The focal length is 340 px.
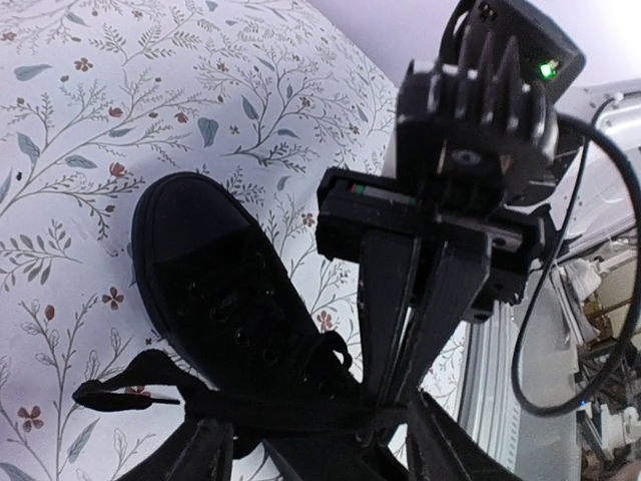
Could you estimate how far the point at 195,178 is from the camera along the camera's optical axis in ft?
0.603

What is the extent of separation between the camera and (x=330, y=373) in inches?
6.71

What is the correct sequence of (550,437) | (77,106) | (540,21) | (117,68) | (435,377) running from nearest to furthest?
(540,21)
(77,106)
(117,68)
(435,377)
(550,437)

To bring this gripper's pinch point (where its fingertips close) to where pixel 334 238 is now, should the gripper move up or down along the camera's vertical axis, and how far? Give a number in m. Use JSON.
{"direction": "up", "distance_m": 0.050}

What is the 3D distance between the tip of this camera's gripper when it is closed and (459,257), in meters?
0.071

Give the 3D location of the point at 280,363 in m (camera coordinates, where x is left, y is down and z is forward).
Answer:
(0.018, 0.064, 0.164)

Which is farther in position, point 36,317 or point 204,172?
point 204,172

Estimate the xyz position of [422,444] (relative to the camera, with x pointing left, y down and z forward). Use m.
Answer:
(-0.025, 0.049, 0.068)

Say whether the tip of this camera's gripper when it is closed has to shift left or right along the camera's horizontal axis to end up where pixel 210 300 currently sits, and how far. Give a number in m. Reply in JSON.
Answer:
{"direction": "left", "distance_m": 0.053}

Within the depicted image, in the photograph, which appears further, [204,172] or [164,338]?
[204,172]

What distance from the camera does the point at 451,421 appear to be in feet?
0.233

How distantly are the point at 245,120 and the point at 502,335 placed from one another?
1.454 ft

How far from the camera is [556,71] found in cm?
12.0

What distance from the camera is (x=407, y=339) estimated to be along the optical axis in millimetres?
115

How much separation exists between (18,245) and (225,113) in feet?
0.669

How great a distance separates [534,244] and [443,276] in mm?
48

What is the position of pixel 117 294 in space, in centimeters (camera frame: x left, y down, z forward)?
(11.4, 3.3, 17.0)

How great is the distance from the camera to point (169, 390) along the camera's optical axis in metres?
0.165

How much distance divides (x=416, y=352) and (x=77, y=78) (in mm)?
289

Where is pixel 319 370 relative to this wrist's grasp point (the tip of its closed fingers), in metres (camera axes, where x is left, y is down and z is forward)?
(-0.001, 0.018, 0.075)

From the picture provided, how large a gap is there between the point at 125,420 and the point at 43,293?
81mm

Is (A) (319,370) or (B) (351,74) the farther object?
(B) (351,74)

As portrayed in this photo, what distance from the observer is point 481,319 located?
160 mm

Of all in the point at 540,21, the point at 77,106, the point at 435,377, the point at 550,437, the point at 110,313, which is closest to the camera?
the point at 540,21

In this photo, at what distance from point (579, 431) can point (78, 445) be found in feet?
3.079

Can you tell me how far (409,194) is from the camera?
13.5 centimetres

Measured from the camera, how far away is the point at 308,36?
0.471 m
